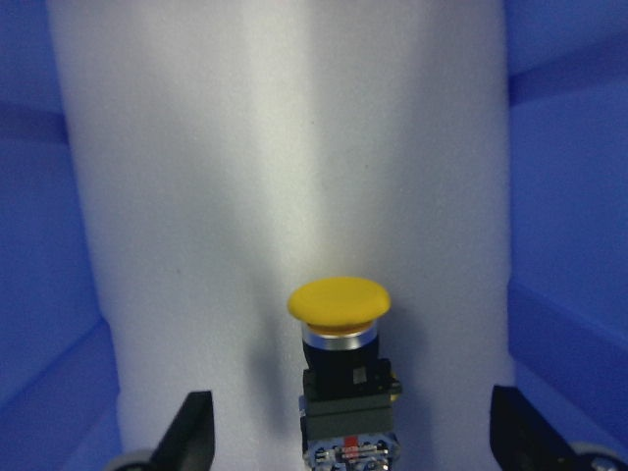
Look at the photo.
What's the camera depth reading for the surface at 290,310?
17.7 centimeters.
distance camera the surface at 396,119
18.4 centimeters.
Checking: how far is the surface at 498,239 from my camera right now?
19.3 centimeters.
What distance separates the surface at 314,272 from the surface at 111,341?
8.9 centimeters.
